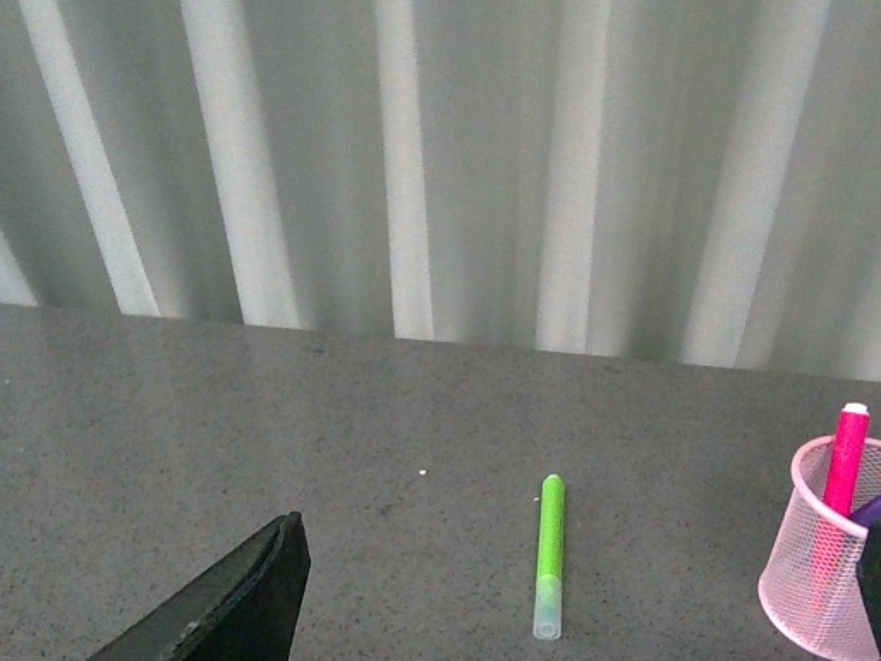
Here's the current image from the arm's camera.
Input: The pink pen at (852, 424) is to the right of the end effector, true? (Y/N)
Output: Y
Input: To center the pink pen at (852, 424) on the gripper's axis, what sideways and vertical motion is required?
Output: right: 16.4 centimetres and down: 11.6 centimetres
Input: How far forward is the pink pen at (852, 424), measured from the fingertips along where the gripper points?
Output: 21.8 centimetres
